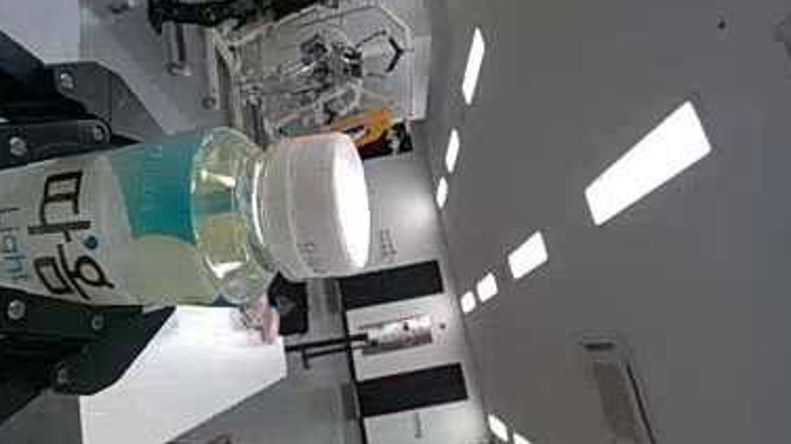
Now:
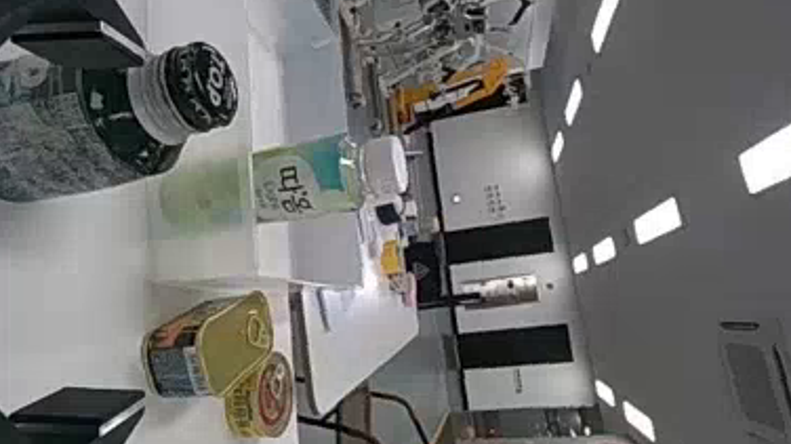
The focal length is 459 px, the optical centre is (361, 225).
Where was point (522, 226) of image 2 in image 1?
[414, 269]
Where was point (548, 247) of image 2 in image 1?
[438, 288]
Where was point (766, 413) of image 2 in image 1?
[628, 427]
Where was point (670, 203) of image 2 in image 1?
[536, 237]
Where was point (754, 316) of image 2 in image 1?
[607, 335]
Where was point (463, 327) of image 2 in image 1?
[362, 373]
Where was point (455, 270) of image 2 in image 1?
[352, 315]
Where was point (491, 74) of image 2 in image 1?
[374, 120]
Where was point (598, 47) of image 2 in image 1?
[469, 99]
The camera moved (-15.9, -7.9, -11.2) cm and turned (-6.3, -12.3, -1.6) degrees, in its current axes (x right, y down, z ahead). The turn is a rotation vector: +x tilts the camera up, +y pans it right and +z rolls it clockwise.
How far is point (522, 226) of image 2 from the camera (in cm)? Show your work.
Same point in image 1: (414, 269)
Lens distortion: small
Corrected for the turn = (414, 269) rotated by (6.3, 12.3, 1.6) degrees = (517, 222)
Shift in x = 517 − 522 = -5 px, too small to triangulate
Depth ≈ 808.6 cm
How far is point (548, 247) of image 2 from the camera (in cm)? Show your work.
Same point in image 1: (438, 288)
Lens distortion: small
Corrected for the turn = (438, 288) rotated by (6.3, 12.3, 1.6) degrees = (542, 243)
Shift in x = 542 − 548 = -6 px, too small to triangulate
Depth ≈ 799.0 cm
